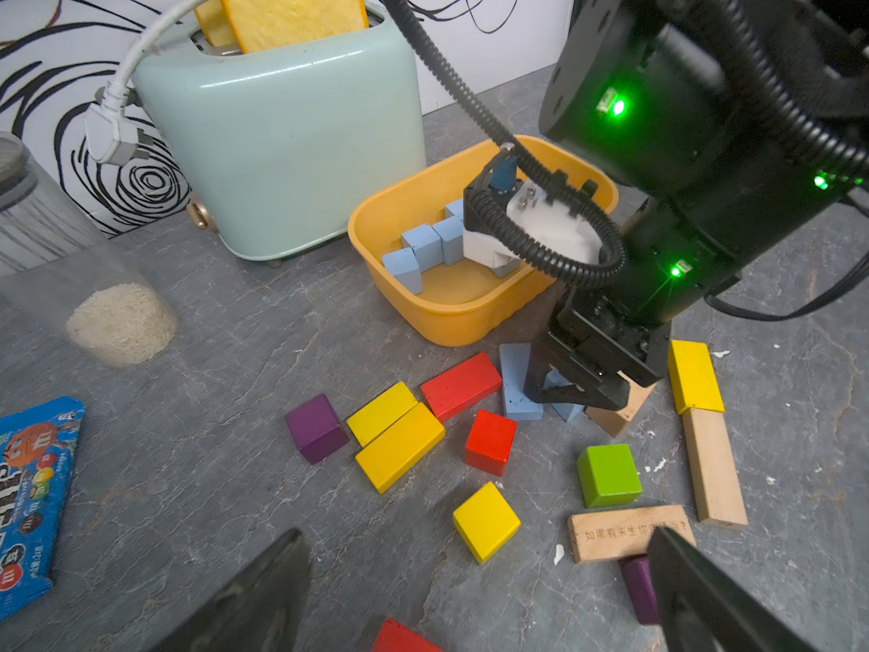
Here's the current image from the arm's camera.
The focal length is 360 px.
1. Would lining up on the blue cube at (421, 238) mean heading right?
no
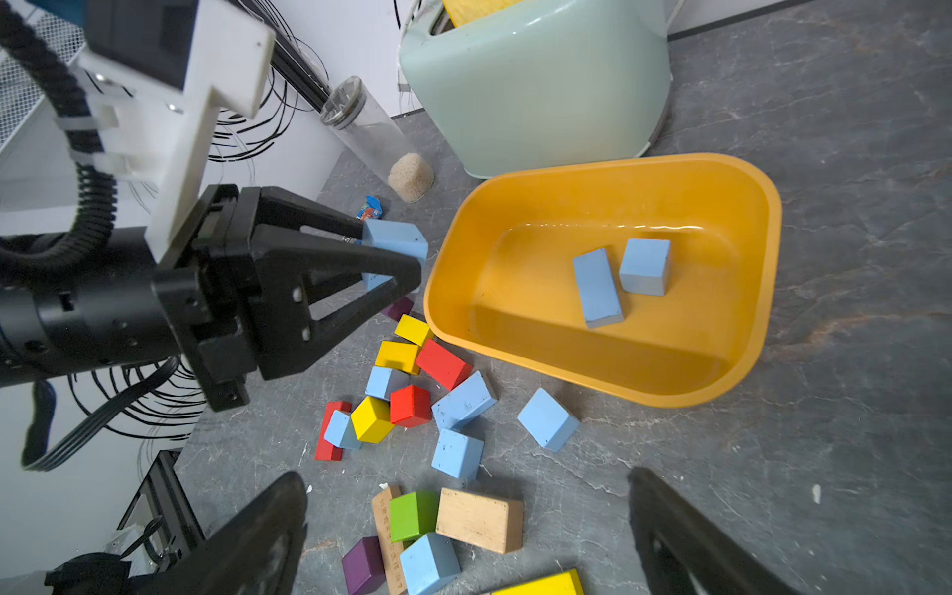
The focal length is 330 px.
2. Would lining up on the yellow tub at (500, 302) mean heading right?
yes
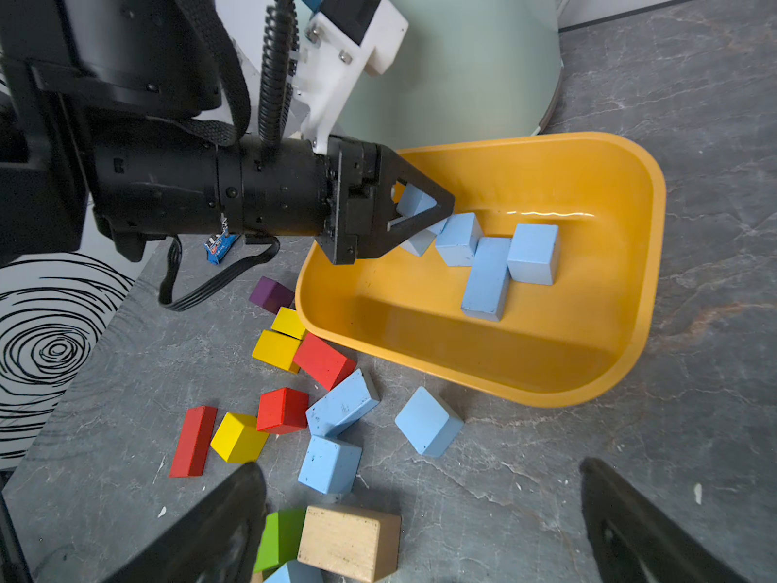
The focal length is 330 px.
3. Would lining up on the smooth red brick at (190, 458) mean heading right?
no
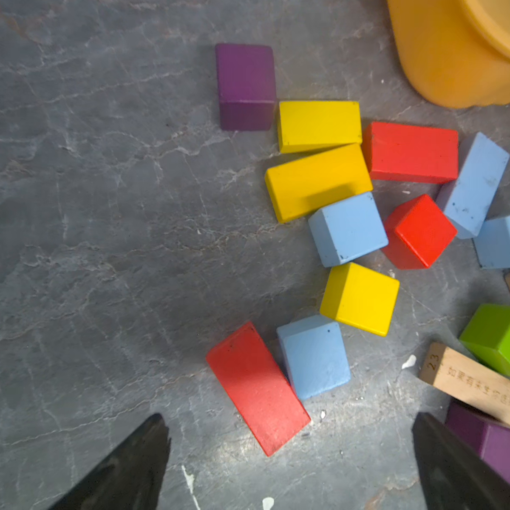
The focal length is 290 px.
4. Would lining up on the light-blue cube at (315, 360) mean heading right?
yes
